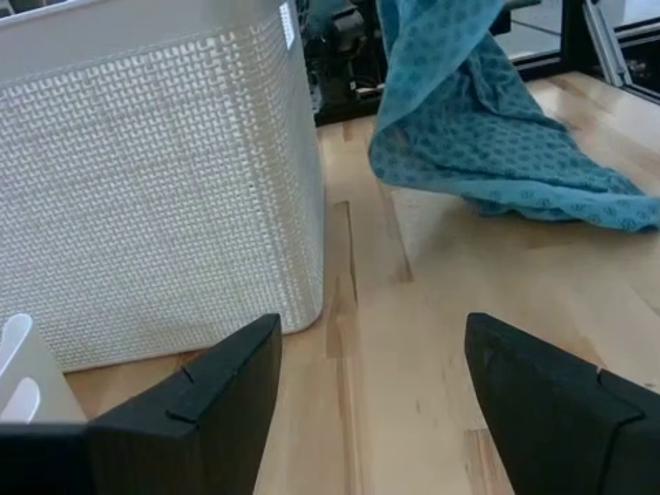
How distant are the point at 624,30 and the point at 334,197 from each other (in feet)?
1.97

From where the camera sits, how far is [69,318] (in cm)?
31.0

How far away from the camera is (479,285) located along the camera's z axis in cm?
31.5

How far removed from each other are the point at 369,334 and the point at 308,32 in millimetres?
503

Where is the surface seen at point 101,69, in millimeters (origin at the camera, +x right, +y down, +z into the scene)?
(-114, -89, 223)

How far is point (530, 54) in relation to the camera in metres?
0.73

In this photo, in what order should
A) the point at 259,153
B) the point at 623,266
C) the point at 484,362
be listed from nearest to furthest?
the point at 484,362 → the point at 259,153 → the point at 623,266

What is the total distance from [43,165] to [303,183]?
0.15 meters

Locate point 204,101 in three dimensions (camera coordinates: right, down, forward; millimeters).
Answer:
(-65, -76, 232)

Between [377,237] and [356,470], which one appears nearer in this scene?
[356,470]

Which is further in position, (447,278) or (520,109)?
(520,109)

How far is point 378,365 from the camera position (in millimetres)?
274

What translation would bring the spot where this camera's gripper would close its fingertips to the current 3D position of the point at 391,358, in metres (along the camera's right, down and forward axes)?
(0.027, 0.049, 0.167)

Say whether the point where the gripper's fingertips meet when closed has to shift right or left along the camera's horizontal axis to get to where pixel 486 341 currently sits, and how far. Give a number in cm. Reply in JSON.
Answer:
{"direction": "right", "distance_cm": 2.1}

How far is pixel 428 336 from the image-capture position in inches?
11.20

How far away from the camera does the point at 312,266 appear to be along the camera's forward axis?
0.31 m

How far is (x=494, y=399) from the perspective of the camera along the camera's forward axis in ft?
0.29

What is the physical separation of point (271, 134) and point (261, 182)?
0.03 meters

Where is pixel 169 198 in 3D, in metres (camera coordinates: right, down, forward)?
(-0.094, -0.028, 0.262)

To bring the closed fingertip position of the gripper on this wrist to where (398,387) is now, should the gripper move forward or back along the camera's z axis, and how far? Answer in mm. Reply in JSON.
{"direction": "forward", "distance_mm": 147}

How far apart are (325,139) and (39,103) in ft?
1.50

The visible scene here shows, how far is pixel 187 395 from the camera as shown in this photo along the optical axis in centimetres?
6.5

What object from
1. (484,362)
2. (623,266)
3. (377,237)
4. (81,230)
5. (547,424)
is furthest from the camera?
(377,237)

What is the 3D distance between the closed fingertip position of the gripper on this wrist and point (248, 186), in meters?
0.17

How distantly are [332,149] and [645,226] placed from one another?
0.39 meters

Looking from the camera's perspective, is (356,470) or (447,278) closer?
(356,470)

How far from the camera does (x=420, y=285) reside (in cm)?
33.0
